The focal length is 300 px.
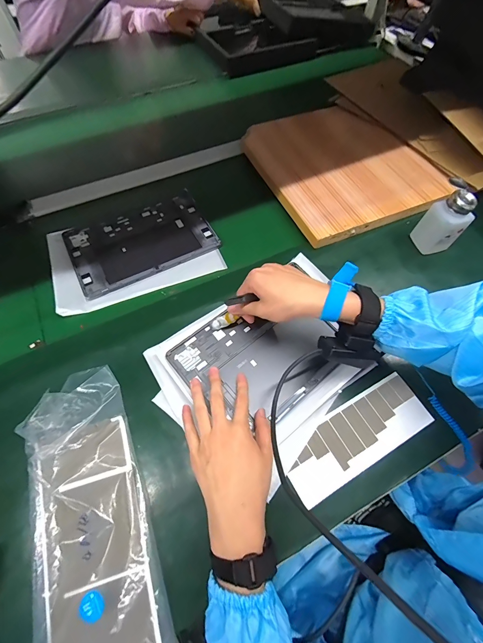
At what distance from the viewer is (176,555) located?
343 millimetres

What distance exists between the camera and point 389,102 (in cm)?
68.4

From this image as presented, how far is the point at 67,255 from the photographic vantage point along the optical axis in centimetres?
53.3

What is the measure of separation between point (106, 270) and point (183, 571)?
1.487 ft

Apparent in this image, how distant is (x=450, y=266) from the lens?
0.544 meters

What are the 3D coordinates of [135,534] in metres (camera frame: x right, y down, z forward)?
(-0.122, 0.246, 0.345)

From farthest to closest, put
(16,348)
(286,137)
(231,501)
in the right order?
(286,137) → (16,348) → (231,501)

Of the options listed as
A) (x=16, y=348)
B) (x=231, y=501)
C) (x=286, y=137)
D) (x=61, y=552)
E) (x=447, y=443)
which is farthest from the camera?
(x=286, y=137)

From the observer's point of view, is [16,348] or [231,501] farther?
[16,348]

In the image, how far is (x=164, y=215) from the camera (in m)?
0.595

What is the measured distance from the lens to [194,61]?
104.4 centimetres

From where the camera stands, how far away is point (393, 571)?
350 mm

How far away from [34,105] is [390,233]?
1111 mm

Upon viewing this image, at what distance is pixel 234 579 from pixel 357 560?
0.495 ft

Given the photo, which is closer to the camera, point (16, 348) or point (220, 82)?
point (16, 348)

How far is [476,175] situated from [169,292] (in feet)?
2.076

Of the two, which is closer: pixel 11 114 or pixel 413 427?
pixel 413 427

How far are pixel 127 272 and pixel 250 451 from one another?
14.63 inches

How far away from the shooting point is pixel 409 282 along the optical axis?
0.528m

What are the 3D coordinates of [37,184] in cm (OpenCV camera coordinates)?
(-81.7, -54.7, 119.6)

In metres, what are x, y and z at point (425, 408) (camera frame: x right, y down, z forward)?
(0.264, 0.124, 0.428)

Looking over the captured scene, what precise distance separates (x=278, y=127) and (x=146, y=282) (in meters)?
0.489

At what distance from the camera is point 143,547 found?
1.121ft
